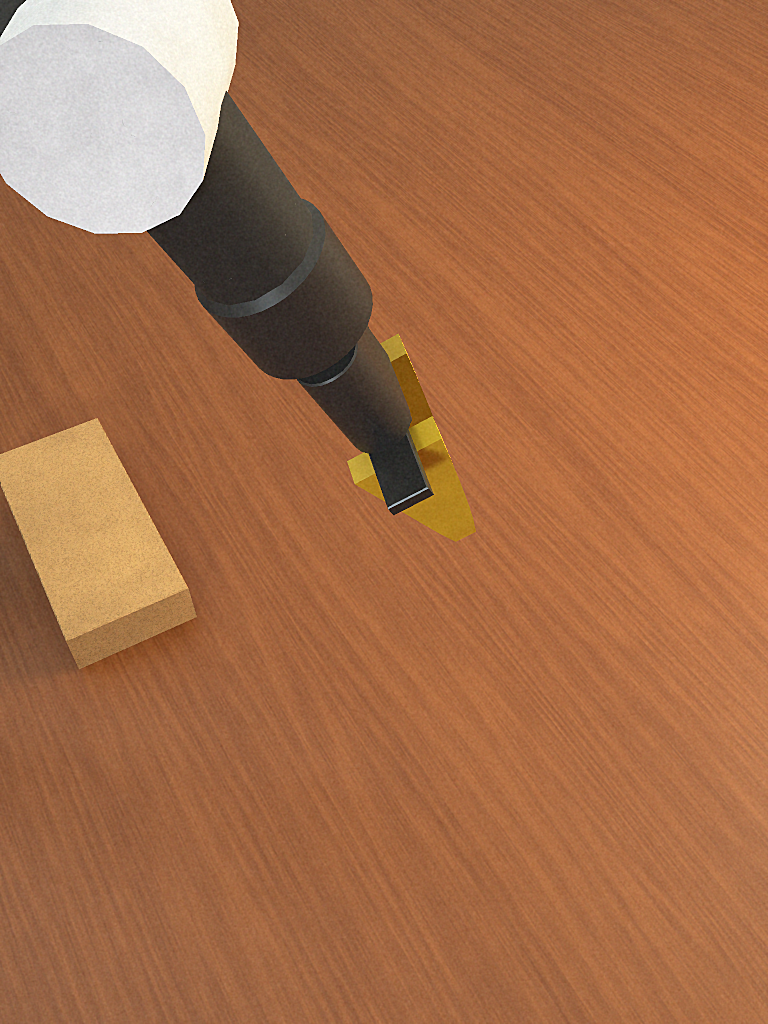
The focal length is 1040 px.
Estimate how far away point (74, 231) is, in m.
1.081
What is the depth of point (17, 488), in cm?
79.6
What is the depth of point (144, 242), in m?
1.064
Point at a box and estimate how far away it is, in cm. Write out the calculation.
Location: (93, 543)
Opposite edges: (34, 564), (147, 514)
Size in the image = √((147 − 34)² + (564 − 514)²) = 124 px
Physical size ≈ 8.7 cm
Distance = focal length × physical size ÷ size in the image = 1040 × 8.7 ÷ 124 = 73.0 cm
